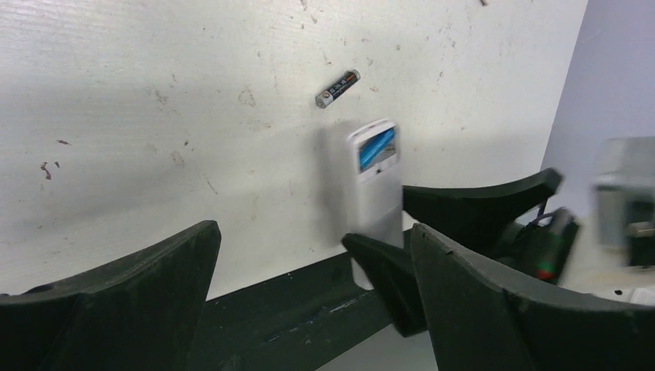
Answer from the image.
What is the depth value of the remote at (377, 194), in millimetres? around 244 mm
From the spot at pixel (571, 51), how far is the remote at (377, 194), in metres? around 0.57 m
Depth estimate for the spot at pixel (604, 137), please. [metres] around 0.62 m
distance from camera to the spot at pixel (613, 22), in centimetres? around 59 cm
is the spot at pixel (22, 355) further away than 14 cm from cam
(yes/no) no
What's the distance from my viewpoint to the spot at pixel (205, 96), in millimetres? around 202 mm
